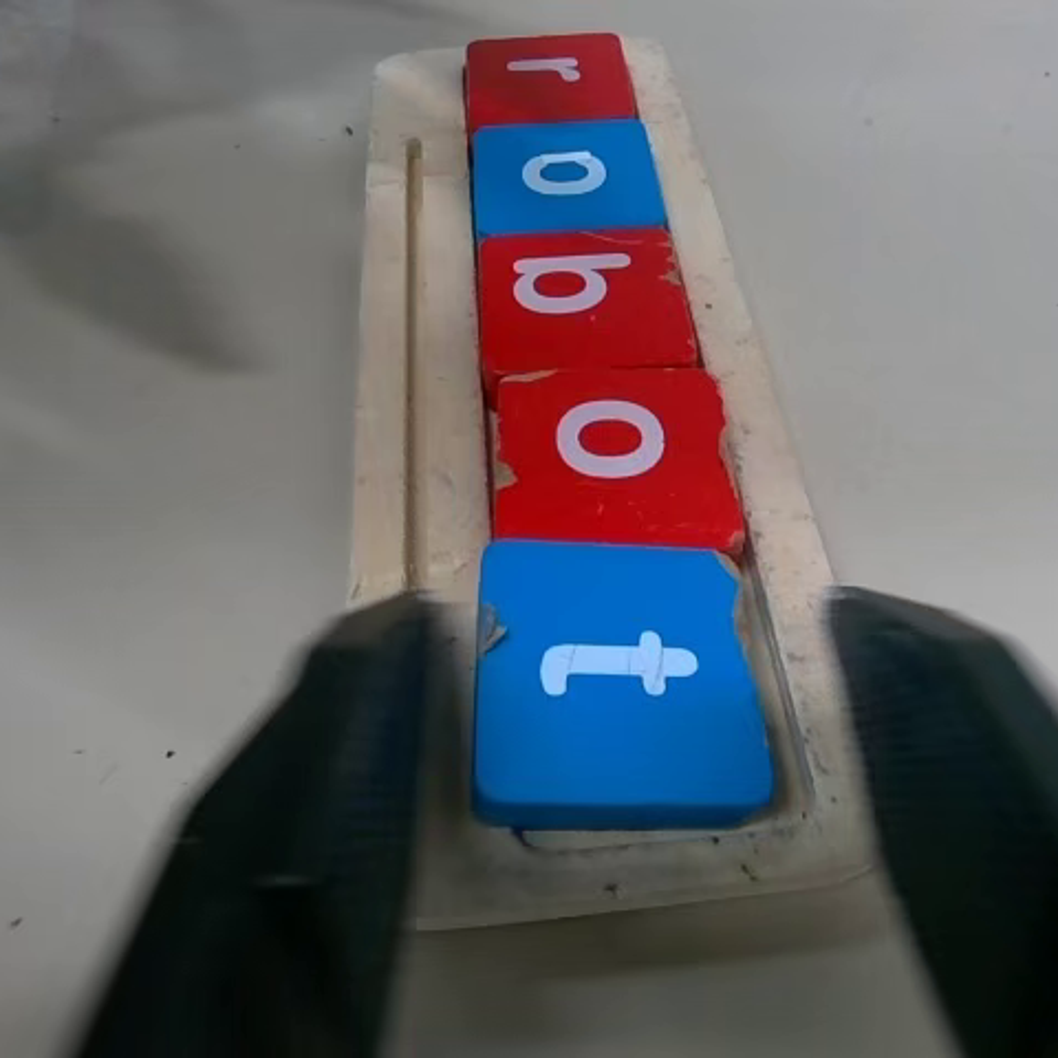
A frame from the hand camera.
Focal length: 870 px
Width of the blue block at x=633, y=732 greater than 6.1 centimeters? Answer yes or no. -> No.
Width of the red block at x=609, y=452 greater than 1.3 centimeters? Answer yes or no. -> Yes.
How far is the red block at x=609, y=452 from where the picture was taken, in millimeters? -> 111 millimeters.
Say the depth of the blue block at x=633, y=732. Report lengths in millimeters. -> 87 millimeters.
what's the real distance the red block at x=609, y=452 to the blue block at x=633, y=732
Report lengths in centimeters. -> 3.8 centimeters.
